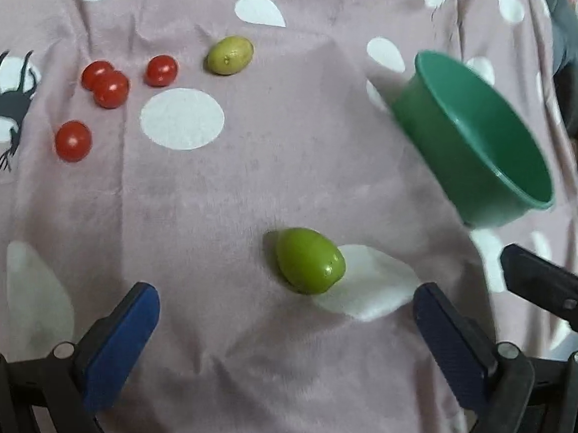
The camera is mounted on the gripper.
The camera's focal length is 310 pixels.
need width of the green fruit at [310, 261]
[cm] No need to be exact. About 4 cm.
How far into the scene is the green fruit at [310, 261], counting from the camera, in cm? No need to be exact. About 16 cm.
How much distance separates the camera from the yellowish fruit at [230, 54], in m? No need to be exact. About 0.25 m.
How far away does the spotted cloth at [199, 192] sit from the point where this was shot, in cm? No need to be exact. About 20 cm.
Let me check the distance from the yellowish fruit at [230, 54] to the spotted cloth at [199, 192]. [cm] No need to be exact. About 14 cm.
